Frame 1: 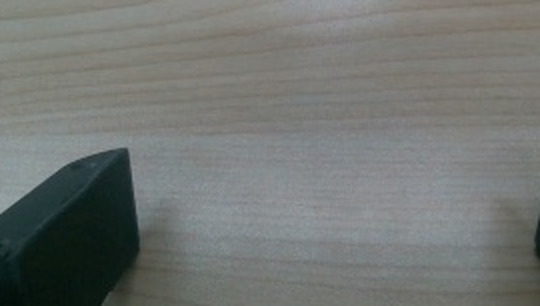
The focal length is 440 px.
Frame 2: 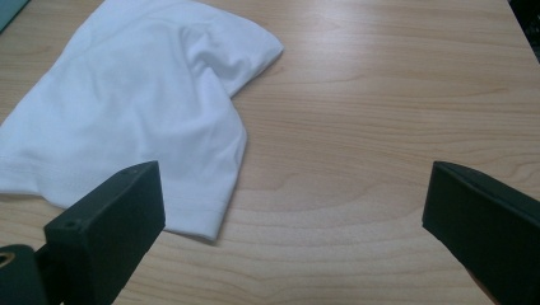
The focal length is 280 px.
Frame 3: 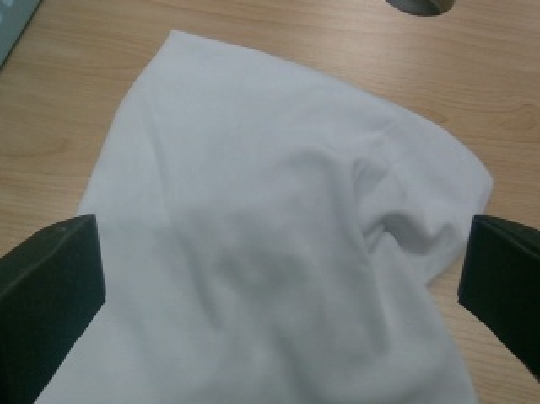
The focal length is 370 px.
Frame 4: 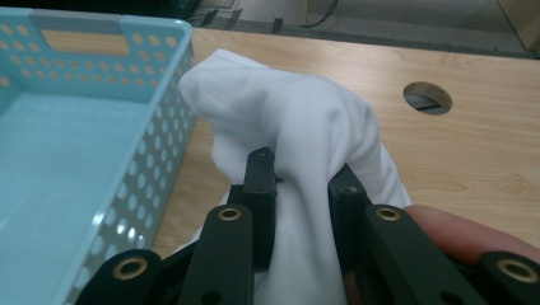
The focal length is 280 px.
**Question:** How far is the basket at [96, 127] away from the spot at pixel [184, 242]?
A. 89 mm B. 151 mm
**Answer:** B

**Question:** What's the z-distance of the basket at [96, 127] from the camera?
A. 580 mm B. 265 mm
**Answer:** B

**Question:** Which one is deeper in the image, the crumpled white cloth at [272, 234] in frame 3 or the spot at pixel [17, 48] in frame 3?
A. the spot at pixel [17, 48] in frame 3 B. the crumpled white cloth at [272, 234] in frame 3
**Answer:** A

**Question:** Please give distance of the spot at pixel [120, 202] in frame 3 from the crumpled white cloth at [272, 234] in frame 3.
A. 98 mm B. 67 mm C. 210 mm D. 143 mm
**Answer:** B

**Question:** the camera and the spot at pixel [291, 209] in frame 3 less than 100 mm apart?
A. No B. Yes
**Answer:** A

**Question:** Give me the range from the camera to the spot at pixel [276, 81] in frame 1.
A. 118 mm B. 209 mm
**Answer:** A

